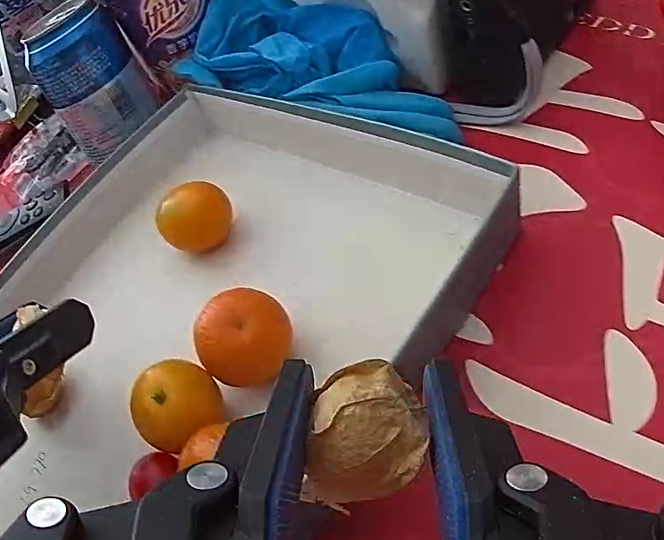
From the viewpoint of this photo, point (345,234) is 232 mm away.
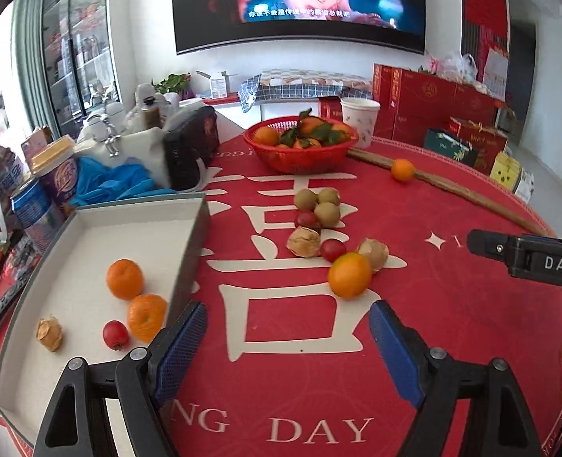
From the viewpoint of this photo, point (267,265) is 215 mm away.
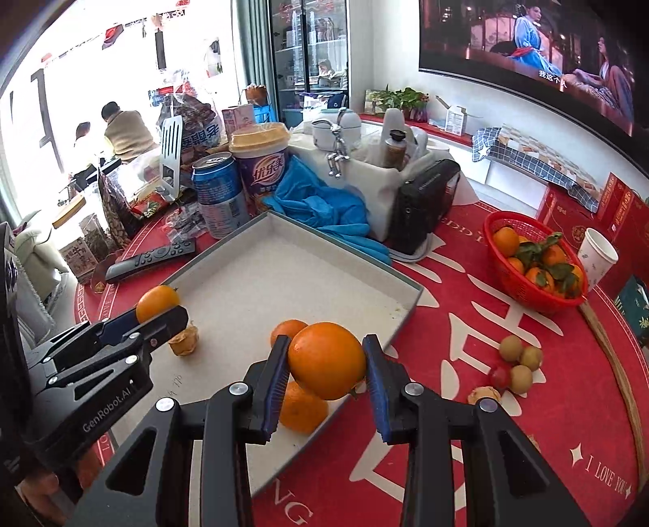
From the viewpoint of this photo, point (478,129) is 1228 mm away.
